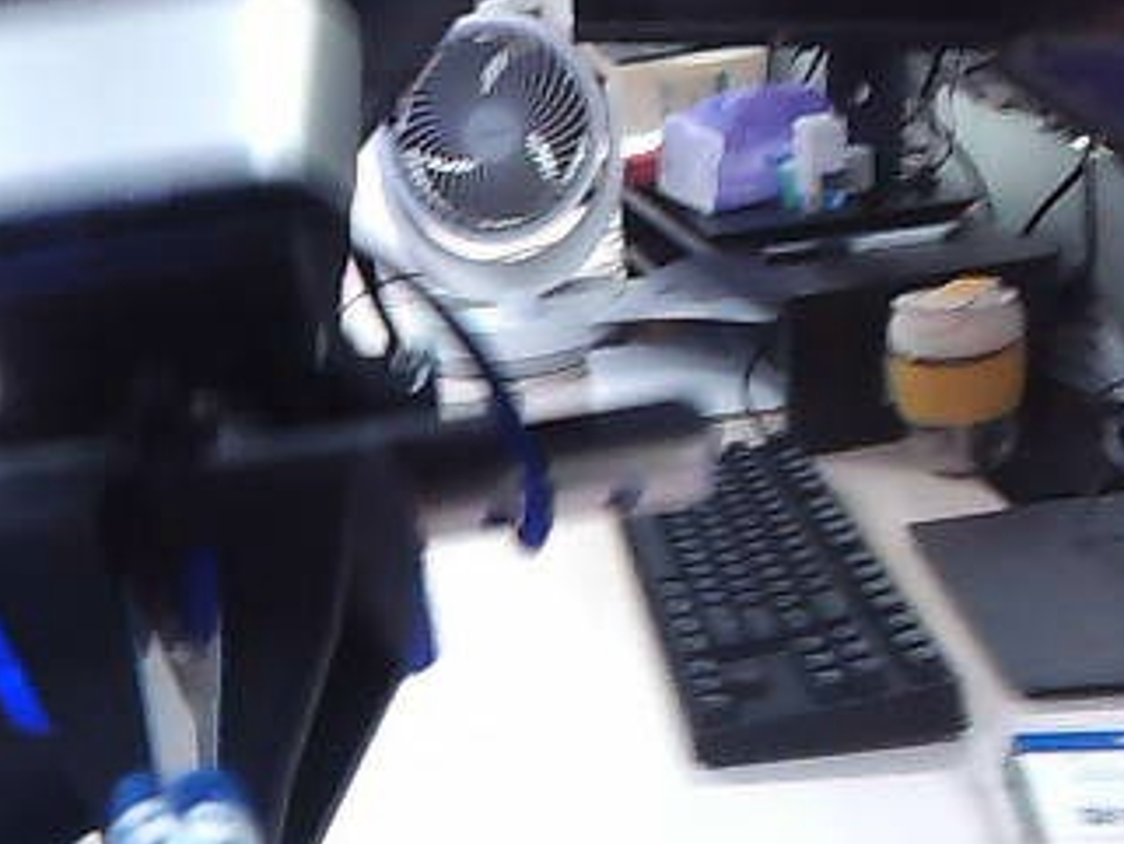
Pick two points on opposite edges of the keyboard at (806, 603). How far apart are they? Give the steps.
Real size ≈ 13.0 cm
Opposite edges: (665, 648), (889, 577)
Apparent size = sqrt((889 - 665)^2 + (648 - 577)^2) = 235 px
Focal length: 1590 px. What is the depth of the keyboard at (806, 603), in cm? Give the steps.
Depth = focal length * real size / apparent size = 1590 * 13.0 / 235 = 88.0 cm
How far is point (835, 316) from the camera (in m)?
1.146
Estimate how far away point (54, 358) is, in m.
0.237
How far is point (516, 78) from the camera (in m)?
1.405
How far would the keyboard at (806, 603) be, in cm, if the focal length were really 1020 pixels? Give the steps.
Depth = focal length * real size / apparent size = 1020 * 13.0 / 235 = 56.4 cm
